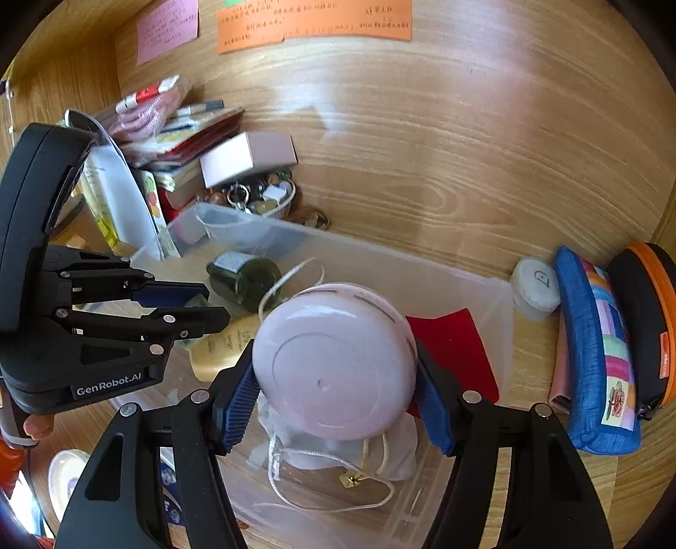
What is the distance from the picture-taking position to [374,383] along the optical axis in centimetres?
8.1

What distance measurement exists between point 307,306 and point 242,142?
7.08 inches

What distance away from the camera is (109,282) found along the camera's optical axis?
120mm

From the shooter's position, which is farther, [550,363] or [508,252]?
[508,252]

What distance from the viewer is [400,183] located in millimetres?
239

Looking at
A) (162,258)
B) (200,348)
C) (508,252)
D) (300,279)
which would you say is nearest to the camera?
(200,348)

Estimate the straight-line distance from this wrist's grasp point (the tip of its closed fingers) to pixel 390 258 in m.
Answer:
0.066

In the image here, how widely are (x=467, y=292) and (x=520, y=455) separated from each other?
0.355 feet

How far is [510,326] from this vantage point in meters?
0.114

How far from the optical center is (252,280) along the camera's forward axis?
17.7cm

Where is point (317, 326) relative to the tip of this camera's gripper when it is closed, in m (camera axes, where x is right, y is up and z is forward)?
(-0.007, 0.021, -0.044)

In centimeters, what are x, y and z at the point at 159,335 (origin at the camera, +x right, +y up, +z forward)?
(-8.7, -2.8, 10.8)

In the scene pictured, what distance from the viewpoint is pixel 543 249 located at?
210 mm

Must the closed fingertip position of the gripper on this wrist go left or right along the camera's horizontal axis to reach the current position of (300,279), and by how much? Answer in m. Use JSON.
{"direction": "left", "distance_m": 0.026}

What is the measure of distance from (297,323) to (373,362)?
2.9 centimetres

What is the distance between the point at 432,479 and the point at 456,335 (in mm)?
97

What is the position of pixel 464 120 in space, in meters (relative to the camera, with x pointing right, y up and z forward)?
(0.112, 0.137, 0.172)

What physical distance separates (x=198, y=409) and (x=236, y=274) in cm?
11.9

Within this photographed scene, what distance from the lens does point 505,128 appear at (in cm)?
15.8

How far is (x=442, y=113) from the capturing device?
0.177m

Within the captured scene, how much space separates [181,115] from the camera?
0.204 meters

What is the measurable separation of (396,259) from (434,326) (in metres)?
0.046

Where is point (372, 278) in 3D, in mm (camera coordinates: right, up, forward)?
(25, 2, 171)

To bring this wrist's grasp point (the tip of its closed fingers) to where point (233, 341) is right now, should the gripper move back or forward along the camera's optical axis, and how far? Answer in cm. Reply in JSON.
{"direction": "forward", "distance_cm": 3.4}

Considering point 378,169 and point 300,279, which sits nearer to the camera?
point 300,279

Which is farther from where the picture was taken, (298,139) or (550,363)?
(298,139)

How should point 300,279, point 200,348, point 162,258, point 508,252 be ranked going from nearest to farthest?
point 200,348
point 300,279
point 508,252
point 162,258
